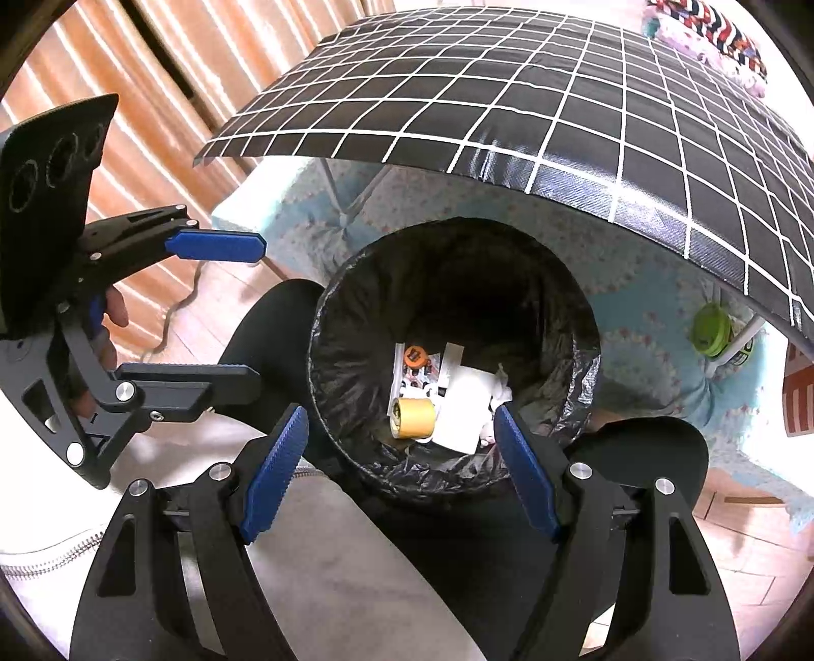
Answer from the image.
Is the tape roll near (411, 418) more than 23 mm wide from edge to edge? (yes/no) yes
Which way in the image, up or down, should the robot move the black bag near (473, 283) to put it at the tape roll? down
